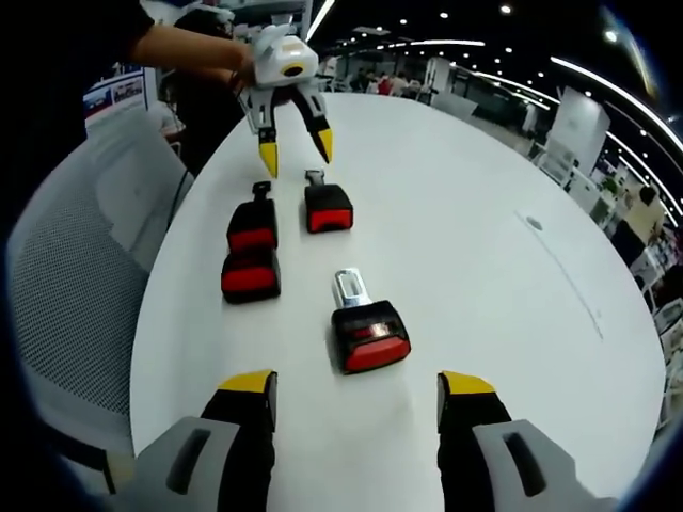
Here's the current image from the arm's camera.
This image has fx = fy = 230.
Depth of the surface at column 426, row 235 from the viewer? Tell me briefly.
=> Somewhere near 266 mm.
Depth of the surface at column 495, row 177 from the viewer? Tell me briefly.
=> Somewhere near 450 mm.
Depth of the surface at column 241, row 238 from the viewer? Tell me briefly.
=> Somewhere near 199 mm.
